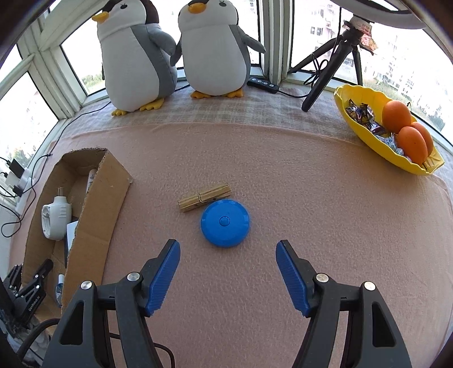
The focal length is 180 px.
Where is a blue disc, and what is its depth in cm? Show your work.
Pixel: (225, 221)
Opposite edges: (201, 216), (248, 230)
Size in pixels = sqrt((248 - 201)^2 + (230 - 216)^2) = 49 px
True size ≈ 4.9 cm
Depth = focal length * true size / size in pixels = 180 * 4.9 / 49 = 18.0 cm
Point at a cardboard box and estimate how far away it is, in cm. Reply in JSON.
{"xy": [96, 210], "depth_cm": 15.5}
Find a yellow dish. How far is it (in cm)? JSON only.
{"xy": [361, 95], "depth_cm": 22.9}
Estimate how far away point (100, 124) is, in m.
0.329
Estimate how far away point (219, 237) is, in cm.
16.5
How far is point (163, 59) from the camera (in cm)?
24.8
